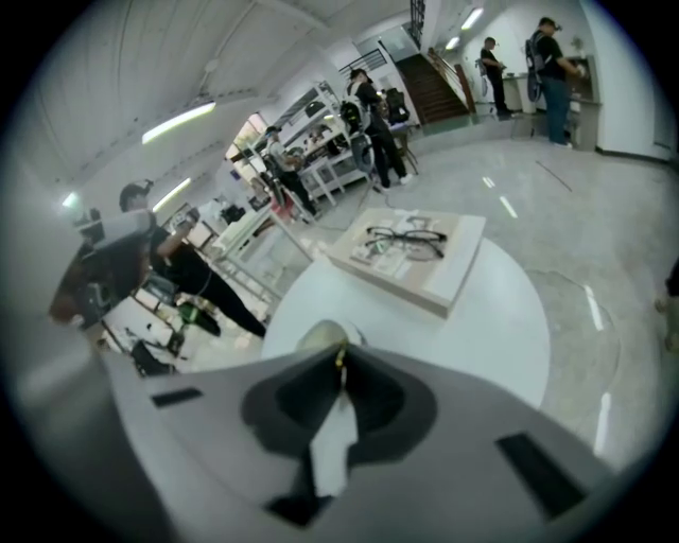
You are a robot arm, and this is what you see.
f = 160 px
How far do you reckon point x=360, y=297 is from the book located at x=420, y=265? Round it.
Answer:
0.12 meters
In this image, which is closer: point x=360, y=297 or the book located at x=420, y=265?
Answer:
the book located at x=420, y=265
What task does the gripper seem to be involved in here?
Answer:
It seems to be approaching the items on the round white table, perhaps to pick one up.
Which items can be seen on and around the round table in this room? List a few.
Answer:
Eyeglasses, a thick book or box, people, stairs
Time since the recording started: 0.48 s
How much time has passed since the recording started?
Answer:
0.48 s have passed since the recording started.
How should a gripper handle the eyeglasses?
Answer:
Grip them gently by the frame and avoid pressing on or scratching the lenses.
